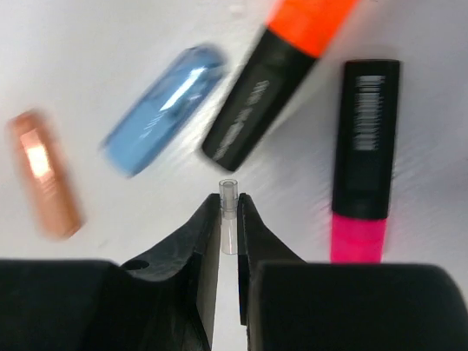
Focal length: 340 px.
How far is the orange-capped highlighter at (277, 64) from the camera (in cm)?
14.7
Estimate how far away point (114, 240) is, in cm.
23.3
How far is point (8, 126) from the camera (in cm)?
22.1
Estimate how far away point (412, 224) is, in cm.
17.2
